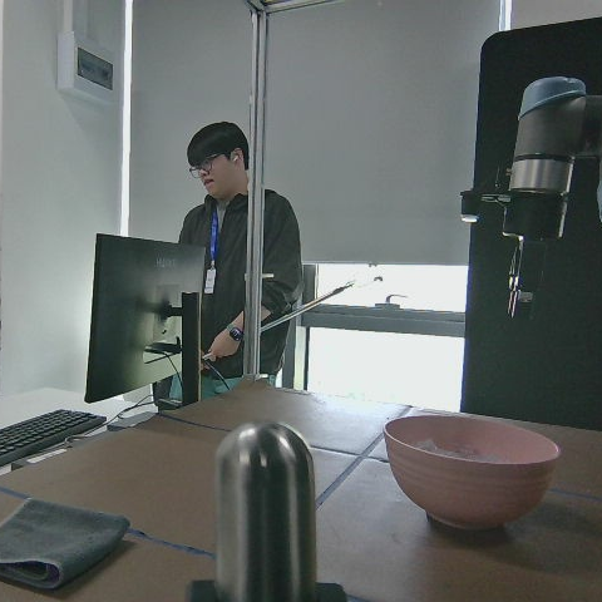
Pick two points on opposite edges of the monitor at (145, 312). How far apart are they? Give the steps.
Real size ≈ 31.1 cm
Edges: (142, 385), (149, 240)
Apparent size = sqrt((149 - 142)^2 + (385 - 240)^2) = 145 px
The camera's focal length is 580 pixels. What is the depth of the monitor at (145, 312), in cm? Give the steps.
Distance from the camera = focal length * real size / apparent size = 580 * 31.1 / 145 = 124.4 cm
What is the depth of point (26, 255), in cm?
239.8
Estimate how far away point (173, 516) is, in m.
0.683
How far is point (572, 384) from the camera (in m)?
1.923
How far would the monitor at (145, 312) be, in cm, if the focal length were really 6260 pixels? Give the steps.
Distance from the camera = focal length * real size / apparent size = 6260 * 31.1 / 145 = 1342.7 cm
